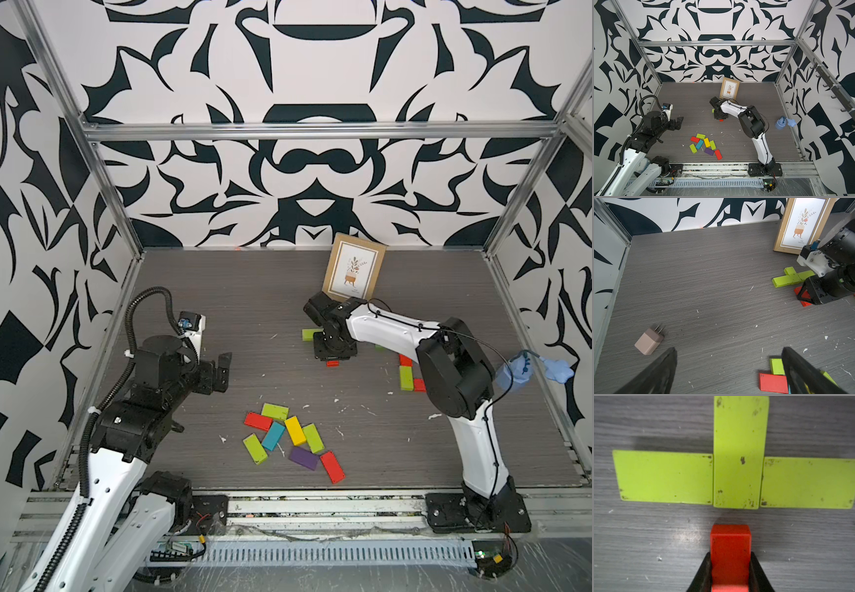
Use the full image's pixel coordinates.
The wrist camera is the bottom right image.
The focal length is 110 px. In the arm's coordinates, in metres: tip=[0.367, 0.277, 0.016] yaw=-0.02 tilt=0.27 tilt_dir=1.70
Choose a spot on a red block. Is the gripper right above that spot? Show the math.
Red block: pixel (731, 540)
Going straight down, the gripper lands at: (732, 557)
Gap right in the picture ≈ -0.001 m
Gap up in the picture ≈ 0.026 m
Picture right, in the arm's axes = (cos(yaw), sin(yaw)) = (cos(-0.02), sin(-0.02)) = (1.000, -0.020)
Picture up, in the arm's axes = (-sin(yaw), cos(yaw)) = (0.020, 1.000)
Move = gap right × picture right + gap up × picture up = -0.001 × (1.000, -0.020) + 0.026 × (0.020, 1.000) = (0.000, 0.026) m
Goal = tip + move = (0.367, 0.277) + (0.000, 0.026) = (0.367, 0.303) m
Distance to move = √(0.000² + 0.026²) = 0.026 m
Lined up (within 0.02 m)? 0.026 ≥ 0.02, so no
